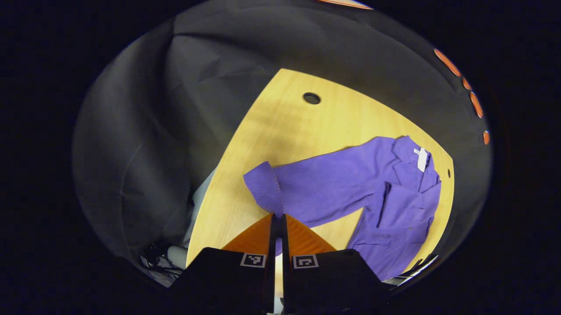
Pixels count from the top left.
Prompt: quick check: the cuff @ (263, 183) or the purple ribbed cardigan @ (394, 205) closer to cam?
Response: The cuff @ (263, 183) and the purple ribbed cardigan @ (394, 205) differ in depth, and the closer of them is the cuff.

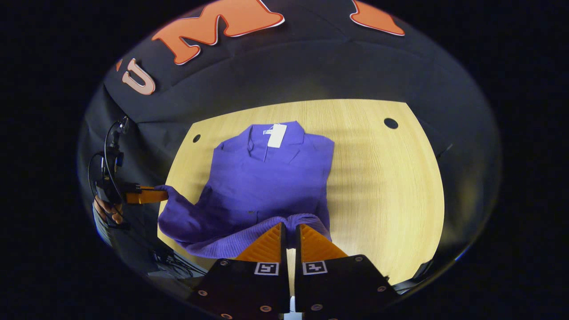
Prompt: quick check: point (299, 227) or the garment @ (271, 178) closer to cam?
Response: Point (299, 227) and the garment @ (271, 178) differ in depth, and the closer of them is point (299, 227).

